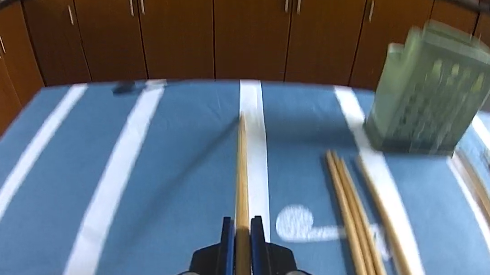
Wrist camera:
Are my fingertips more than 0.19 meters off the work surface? No
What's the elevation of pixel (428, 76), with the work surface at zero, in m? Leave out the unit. 0.106
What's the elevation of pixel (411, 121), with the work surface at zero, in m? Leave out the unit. 0.047
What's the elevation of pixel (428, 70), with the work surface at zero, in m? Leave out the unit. 0.112
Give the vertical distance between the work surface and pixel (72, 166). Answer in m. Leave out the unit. 0.000
